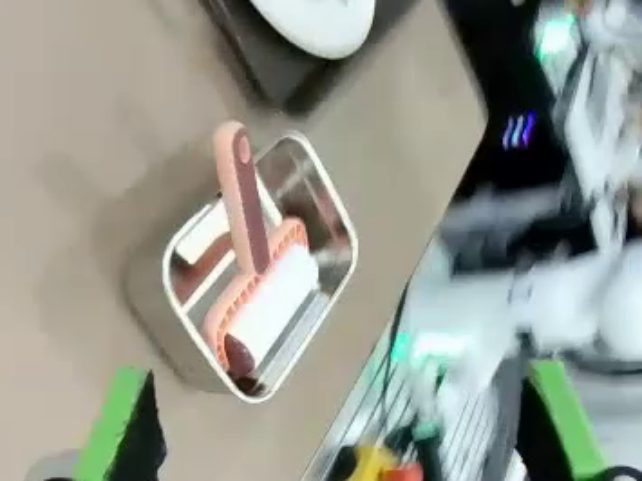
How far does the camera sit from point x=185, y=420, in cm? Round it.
I'd estimate 44 centimetres.
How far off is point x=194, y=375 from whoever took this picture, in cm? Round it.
42 centimetres, roughly.
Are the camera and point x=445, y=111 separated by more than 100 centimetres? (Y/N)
N
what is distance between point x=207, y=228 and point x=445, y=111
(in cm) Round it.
About 50 centimetres, straight-line.
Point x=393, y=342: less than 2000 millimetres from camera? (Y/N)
Y
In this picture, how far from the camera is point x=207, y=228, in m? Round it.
I'd estimate 0.44 metres.
